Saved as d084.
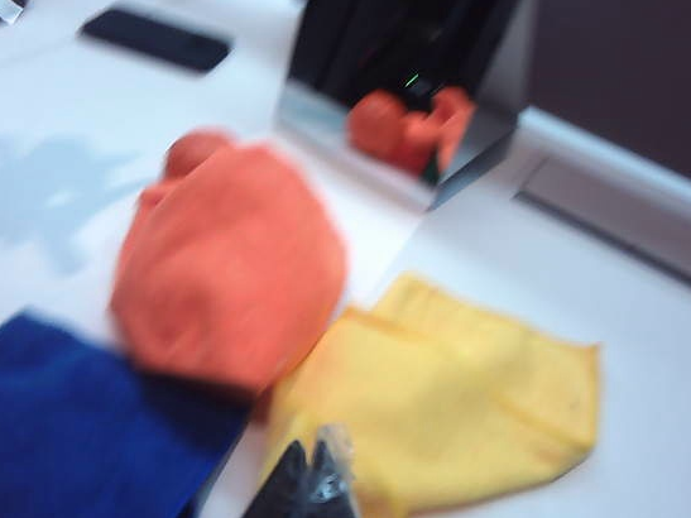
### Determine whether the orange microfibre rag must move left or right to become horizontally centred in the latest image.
right

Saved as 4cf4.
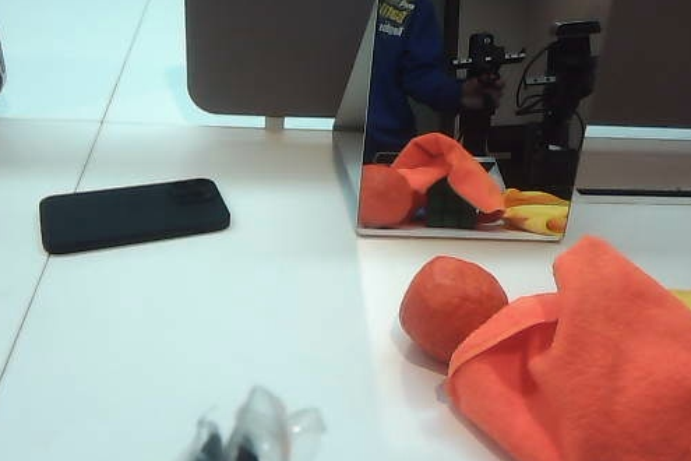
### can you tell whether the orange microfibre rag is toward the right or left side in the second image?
right

